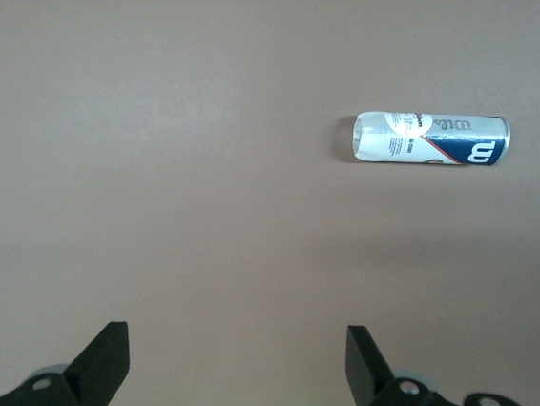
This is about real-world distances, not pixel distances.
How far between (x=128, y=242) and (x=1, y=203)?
0.241 meters

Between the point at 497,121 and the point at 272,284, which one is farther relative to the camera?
the point at 272,284

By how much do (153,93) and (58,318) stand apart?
0.456 meters

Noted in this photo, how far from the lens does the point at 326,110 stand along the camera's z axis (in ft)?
2.004

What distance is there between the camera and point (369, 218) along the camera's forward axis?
0.636 meters

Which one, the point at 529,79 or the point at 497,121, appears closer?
the point at 497,121

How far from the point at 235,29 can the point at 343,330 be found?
54.8 centimetres

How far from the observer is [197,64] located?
0.605 metres

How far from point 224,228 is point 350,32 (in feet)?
1.251

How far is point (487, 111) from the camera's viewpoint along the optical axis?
604 millimetres

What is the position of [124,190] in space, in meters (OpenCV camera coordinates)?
(-0.255, -0.022, 0.641)

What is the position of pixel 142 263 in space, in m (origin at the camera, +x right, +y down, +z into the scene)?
(-0.230, 0.109, 0.660)

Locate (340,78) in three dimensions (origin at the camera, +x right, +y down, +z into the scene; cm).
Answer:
(11.3, -20.1, 60.2)

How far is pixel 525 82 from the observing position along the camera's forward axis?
0.595 m

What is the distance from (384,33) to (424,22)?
6.2cm

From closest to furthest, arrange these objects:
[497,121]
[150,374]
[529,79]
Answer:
[497,121], [529,79], [150,374]

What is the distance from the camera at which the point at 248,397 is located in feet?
2.283

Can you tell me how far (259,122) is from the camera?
0.617 meters

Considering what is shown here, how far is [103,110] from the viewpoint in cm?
62.0

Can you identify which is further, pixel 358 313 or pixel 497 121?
pixel 358 313

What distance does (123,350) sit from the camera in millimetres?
145

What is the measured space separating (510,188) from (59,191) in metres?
0.776

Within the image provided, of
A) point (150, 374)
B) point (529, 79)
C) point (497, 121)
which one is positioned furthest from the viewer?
point (150, 374)
